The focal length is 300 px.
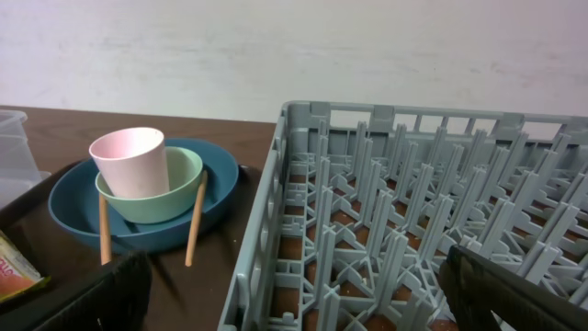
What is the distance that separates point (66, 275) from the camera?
0.283m

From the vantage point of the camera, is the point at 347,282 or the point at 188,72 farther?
the point at 188,72

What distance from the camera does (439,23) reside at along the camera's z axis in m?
0.520

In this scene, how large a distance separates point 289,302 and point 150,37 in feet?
1.755

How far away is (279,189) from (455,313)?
24.5 centimetres

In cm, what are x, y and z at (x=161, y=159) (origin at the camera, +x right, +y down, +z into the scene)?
(-14.3, -0.5, 32.6)

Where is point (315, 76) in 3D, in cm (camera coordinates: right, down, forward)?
(4.7, -16.9, 57.5)

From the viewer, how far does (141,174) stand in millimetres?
312

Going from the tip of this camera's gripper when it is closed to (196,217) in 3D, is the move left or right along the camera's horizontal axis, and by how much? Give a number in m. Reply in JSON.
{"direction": "left", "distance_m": 0.095}

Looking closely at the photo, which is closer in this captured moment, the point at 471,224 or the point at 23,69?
the point at 471,224

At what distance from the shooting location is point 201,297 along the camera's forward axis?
0.270 m

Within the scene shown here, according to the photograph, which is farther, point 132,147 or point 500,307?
point 132,147

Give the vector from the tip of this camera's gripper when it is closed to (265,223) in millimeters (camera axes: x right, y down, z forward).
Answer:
(-20, 13, 146)

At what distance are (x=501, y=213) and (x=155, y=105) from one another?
0.617 metres

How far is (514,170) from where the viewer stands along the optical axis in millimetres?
432

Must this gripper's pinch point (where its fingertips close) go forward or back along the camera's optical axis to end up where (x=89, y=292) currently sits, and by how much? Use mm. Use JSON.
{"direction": "back", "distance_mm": 27}

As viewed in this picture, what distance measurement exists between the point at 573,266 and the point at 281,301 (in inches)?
11.20

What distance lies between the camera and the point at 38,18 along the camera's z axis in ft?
1.821

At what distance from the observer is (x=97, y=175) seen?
0.340 metres

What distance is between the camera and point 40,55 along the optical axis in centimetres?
58.9

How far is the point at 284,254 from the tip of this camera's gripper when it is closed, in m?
0.227

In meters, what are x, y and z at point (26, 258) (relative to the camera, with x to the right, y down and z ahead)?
(-0.267, 0.095, 0.297)

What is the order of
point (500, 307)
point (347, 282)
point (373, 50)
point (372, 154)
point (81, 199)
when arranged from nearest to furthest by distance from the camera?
point (500, 307), point (347, 282), point (81, 199), point (372, 154), point (373, 50)

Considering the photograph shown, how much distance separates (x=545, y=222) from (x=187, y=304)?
43.4cm

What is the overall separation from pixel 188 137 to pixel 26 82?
0.392 metres

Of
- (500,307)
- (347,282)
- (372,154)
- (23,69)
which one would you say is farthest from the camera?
(23,69)

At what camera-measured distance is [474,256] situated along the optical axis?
0.083m
